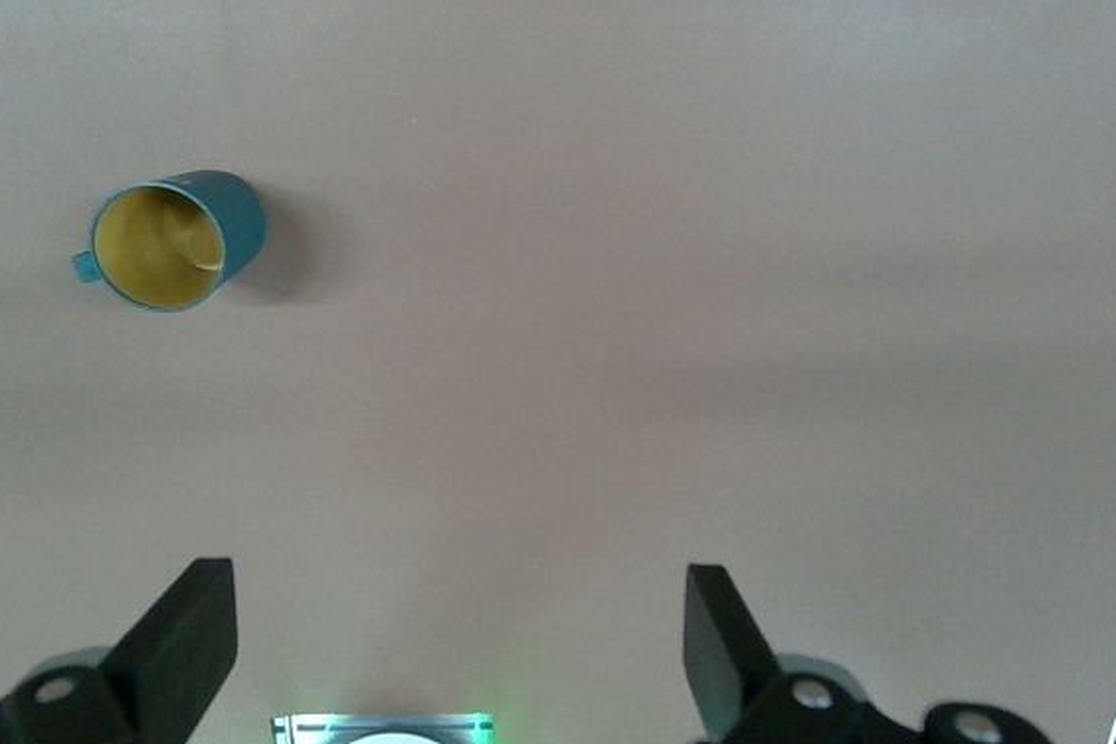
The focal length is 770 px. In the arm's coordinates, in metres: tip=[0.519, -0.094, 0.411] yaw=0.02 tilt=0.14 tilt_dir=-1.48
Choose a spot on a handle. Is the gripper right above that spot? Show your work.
Handle: pixel (88, 270)
Going straight down, the gripper lands at: (491, 243)
Gap right in the image ≈ -0.254 m
Gap up in the image ≈ 0.001 m
Image right, in the arm's axes = (cos(yaw), sin(yaw)) = (cos(0.02), sin(0.02)) = (1.000, 0.020)
Image up, in the arm's axes = (-sin(yaw), cos(yaw)) = (-0.020, 1.000)
Move = gap right * image right + gap up * image up = -0.254 * (1.000, 0.020) + 0.001 * (-0.020, 1.000) = (-0.254, -0.004) m
Goal = tip + move = (0.519, -0.094) + (-0.254, -0.004) = (0.265, -0.098) m
Distance to move = sqrt((-0.254)^2 + (-0.004)^2) = 0.254 m
Lined up (within 0.02 m)? 0.254 >= 0.02, so no
